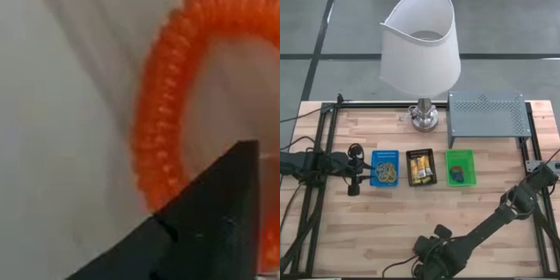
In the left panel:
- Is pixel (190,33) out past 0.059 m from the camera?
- yes
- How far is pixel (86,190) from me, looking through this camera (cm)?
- 13.1 cm
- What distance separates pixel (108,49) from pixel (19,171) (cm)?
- 3.1 cm
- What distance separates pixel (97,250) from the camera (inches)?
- 5.1 in
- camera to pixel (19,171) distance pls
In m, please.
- 0.134 m
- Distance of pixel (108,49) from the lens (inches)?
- 5.1 in
